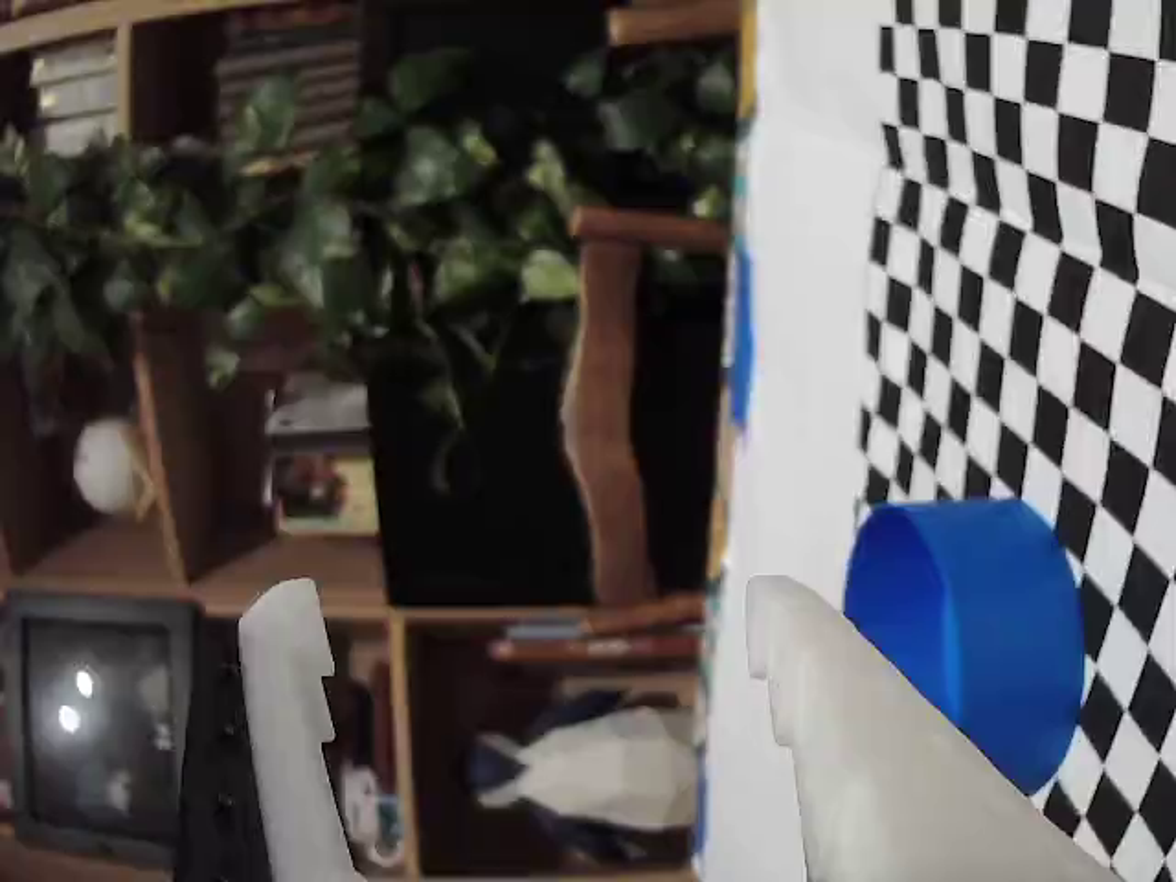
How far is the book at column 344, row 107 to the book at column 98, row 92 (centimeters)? Around 38.3 centimetres.
